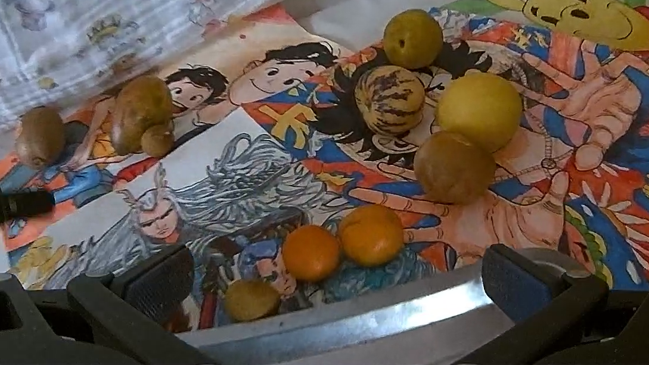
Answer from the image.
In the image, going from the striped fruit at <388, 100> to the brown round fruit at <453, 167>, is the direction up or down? Down
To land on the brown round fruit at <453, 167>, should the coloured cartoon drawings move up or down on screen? Down
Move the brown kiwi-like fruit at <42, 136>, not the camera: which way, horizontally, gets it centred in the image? Right
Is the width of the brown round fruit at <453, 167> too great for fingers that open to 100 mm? No
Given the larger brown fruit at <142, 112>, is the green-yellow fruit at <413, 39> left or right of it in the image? Right
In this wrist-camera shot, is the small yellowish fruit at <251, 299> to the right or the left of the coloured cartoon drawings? Left
